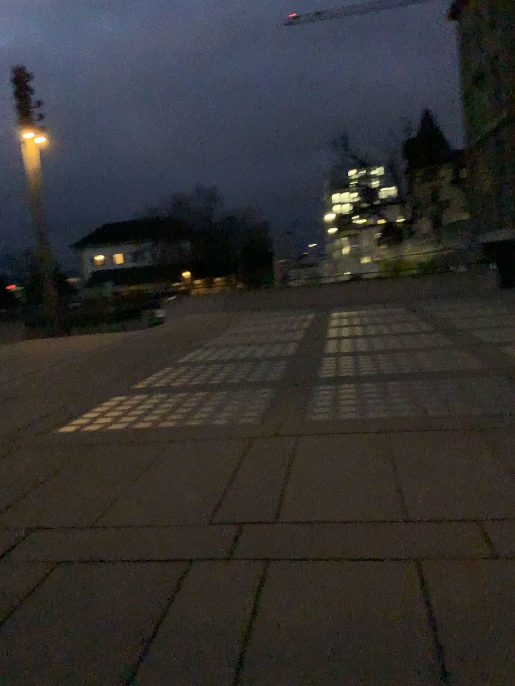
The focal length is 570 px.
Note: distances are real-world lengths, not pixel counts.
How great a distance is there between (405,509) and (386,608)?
3.18ft

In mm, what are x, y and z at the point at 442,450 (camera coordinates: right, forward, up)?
(1373, 4219, -847)

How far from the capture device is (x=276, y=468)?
415 centimetres

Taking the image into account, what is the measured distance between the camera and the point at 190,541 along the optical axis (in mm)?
3143

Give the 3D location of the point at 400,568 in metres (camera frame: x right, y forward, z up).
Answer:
(0.68, 2.70, -1.10)

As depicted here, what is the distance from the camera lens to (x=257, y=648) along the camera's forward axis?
2219mm

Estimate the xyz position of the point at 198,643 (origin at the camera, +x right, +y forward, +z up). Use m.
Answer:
(-0.23, 2.28, -1.22)

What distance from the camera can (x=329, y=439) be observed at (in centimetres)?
472

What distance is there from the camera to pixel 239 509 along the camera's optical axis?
3.52 meters

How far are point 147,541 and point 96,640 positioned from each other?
2.76ft

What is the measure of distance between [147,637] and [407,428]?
3.05 m

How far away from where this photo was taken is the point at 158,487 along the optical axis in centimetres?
399

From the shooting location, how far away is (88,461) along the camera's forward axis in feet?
15.4

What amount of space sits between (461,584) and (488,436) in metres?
2.13

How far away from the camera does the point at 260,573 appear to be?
2.76 metres

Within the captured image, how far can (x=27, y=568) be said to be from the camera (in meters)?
3.00
